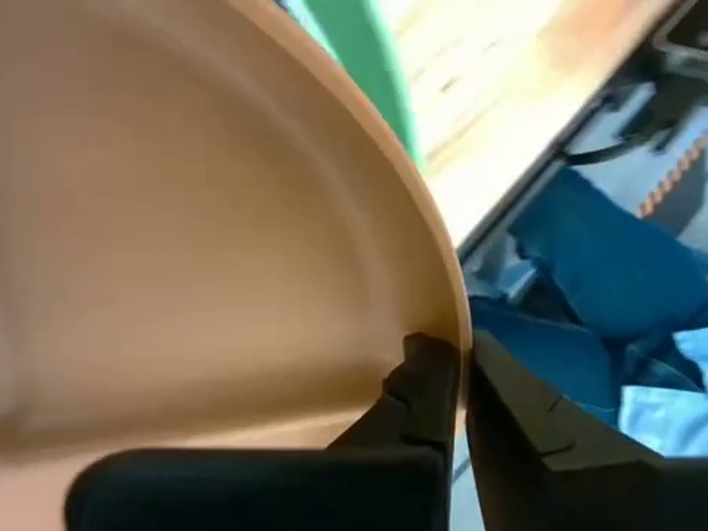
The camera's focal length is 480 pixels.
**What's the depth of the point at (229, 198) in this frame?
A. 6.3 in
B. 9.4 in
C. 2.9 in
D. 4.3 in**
D. 4.3 in

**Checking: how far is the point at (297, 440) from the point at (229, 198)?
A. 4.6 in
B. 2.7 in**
B. 2.7 in

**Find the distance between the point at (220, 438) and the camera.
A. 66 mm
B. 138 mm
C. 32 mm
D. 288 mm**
B. 138 mm

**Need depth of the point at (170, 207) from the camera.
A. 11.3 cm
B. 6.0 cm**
A. 11.3 cm

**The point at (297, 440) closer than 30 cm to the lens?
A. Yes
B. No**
A. Yes

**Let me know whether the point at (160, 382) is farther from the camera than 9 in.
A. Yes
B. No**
B. No

